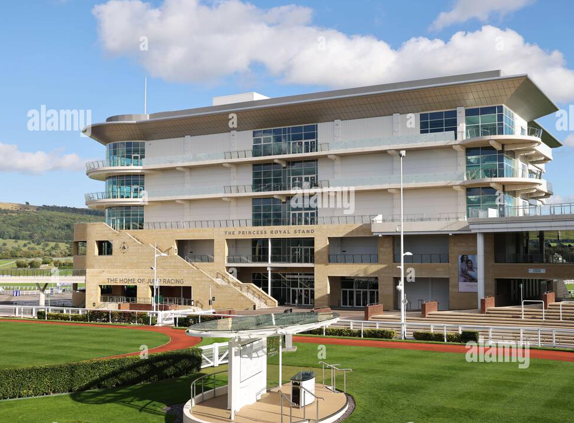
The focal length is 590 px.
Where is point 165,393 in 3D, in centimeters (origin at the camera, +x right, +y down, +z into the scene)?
(-437, 657, 2133)

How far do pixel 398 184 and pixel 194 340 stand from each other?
2485 cm

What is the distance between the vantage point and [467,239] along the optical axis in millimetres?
47027

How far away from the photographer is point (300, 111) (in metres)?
56.8

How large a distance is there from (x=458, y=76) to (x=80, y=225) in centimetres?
4243

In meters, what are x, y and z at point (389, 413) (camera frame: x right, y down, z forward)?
(3.12, 6.16, 17.65)

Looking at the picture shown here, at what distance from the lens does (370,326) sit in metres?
37.7

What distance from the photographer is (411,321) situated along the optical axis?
40.1 metres

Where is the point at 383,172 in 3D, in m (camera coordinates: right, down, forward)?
(8.98, -3.63, 54.07)

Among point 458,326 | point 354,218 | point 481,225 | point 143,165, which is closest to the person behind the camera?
point 458,326

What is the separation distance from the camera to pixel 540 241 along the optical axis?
49.5 m

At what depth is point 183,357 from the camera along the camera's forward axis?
2474cm

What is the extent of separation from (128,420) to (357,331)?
21111 mm

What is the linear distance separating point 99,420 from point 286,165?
4345cm

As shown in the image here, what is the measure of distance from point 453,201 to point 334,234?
11223 millimetres

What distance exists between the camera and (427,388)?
20704 millimetres

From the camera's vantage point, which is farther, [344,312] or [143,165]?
[143,165]

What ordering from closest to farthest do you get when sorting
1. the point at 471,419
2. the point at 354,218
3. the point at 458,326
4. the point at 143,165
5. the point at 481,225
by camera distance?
the point at 471,419 → the point at 458,326 → the point at 481,225 → the point at 354,218 → the point at 143,165

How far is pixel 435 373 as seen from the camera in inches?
920

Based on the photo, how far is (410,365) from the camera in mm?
25307

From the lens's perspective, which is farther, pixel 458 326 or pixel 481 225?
pixel 481 225

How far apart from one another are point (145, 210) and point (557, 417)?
187ft
